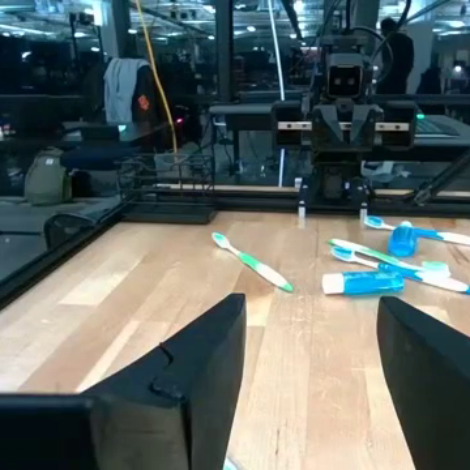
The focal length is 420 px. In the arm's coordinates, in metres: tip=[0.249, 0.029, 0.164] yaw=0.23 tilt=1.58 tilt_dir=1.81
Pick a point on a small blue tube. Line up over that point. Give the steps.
Small blue tube: pixel (362, 282)
Where the gripper would land: below the image
Gap right in the image ≈ 0.094 m
Gap up in the image ≈ 0.348 m
Image right, in the arm's axes = (cos(yaw), sin(yaw)) = (cos(0.23), sin(0.23)) = (0.974, 0.228)
Image up, in the arm's axes = (-sin(yaw), cos(yaw)) = (-0.228, 0.974)
Move = gap right × image right + gap up × image up = 0.094 × (0.974, 0.228) + 0.348 × (-0.228, 0.974) = (0.012, 0.360) m
New position = tip + move = (0.249, 0.029) + (0.012, 0.360) = (0.261, 0.389) m
Length of the move = √(0.012² + 0.360²) = 0.360 m
Lined up before the move (within 0.02 m)? 0.360 ≥ 0.02, so no
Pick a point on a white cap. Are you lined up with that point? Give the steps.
White cap: pixel (333, 280)
Where the gripper would land: below the image
Gap right in the image ≈ 0.063 m
Gap up in the image ≈ 0.359 m
Image right, in the arm's axes = (cos(yaw), sin(yaw)) = (cos(0.23), sin(0.23)) = (0.974, 0.228)
Image up, in the arm's axes = (-sin(yaw), cos(yaw)) = (-0.228, 0.974)
Move = gap right × image right + gap up × image up = 0.063 × (0.974, 0.228) + 0.359 × (-0.228, 0.974) = (-0.020, 0.364) m
New position = tip + move = (0.249, 0.029) + (-0.020, 0.364) = (0.229, 0.393) m
Length of the move = √((-0.020)² + 0.364²) = 0.365 m
Lined up (within 0.02 m)? 0.365 ≥ 0.02, so no
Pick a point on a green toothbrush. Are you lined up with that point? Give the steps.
Green toothbrush: pixel (263, 269)
Where the gripper would land: below the image
Gap right in the image ≈ -0.022 m
Gap up in the image ≈ 0.396 m
Image right, in the arm's axes = (cos(yaw), sin(yaw)) = (cos(0.23), sin(0.23)) = (0.974, 0.228)
Image up, in the arm's axes = (-sin(yaw), cos(yaw)) = (-0.228, 0.974)
Move = gap right × image right + gap up × image up = -0.022 × (0.974, 0.228) + 0.396 × (-0.228, 0.974) = (-0.112, 0.381) m
New position = tip + move = (0.249, 0.029) + (-0.112, 0.381) = (0.137, 0.410) m
Length of the move = √((-0.112)² + 0.381²) = 0.397 m
Lined up (within 0.02 m)? 0.397 ≥ 0.02, so no
